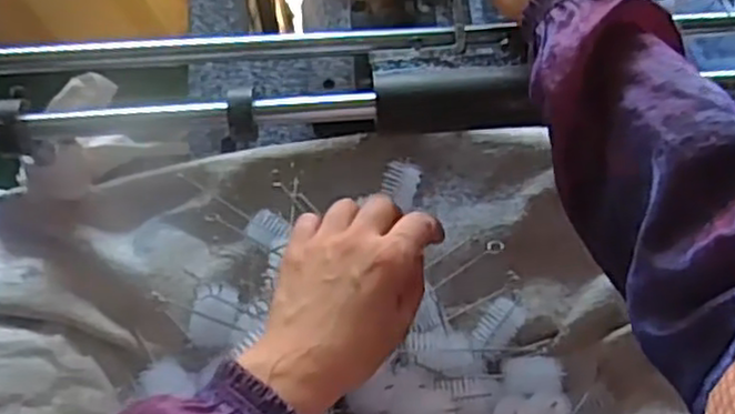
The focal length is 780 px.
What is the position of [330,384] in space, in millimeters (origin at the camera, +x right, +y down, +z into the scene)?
(-18, 88, 401)

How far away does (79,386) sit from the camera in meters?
0.524

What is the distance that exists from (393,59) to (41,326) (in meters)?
0.294

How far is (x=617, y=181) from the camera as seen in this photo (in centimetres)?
42.2

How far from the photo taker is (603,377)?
1.838 ft

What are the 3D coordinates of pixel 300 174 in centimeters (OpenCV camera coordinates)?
(-4.6, -2.4, 55.6)

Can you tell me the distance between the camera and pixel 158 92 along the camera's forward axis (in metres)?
0.617

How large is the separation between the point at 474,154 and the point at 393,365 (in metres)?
0.168

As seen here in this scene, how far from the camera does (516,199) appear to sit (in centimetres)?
56.6

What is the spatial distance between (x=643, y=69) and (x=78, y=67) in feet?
1.186

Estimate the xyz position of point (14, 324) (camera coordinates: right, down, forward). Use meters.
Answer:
(-0.234, 0.077, 0.545)

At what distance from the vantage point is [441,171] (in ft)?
1.906

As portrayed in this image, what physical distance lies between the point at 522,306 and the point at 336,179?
6.23 inches

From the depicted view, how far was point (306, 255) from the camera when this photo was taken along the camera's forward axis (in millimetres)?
437

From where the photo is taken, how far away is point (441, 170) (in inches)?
22.87

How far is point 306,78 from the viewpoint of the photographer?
0.599m
